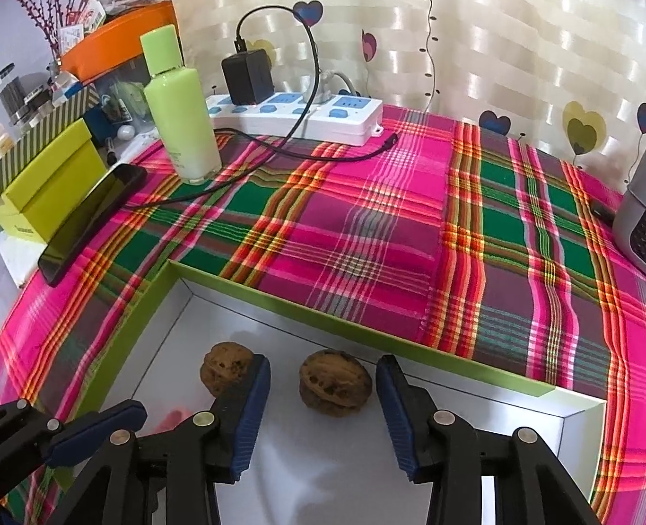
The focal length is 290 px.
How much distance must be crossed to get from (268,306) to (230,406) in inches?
2.28

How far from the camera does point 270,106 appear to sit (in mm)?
289

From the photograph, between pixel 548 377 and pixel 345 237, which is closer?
pixel 548 377

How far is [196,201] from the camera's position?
0.234 metres

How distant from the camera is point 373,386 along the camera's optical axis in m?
0.127

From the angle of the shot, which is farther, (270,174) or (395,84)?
(395,84)

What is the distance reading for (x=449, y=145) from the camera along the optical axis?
26.3cm

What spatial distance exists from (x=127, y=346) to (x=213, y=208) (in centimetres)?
13.3

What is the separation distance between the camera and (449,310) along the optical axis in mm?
152

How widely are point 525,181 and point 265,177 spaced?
24.5 centimetres

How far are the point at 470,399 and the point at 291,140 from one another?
270 mm

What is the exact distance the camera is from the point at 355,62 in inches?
13.08

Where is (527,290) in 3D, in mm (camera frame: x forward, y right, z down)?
(152, 131, 15)

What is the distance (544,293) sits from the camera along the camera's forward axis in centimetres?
15.0

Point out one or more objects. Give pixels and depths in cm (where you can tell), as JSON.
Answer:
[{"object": "green bottle", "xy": [181, 109], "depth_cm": 19.3}, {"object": "lime box", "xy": [48, 180]}, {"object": "white power strip", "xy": [338, 128], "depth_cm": 25.5}, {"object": "black phone", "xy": [91, 223], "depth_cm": 22.2}]

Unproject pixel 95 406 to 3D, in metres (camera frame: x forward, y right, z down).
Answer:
(0.102, -0.119, 0.071)

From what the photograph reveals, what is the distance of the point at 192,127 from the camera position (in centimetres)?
21.0

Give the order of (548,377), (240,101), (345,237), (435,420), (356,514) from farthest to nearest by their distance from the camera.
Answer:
1. (240,101)
2. (345,237)
3. (548,377)
4. (356,514)
5. (435,420)
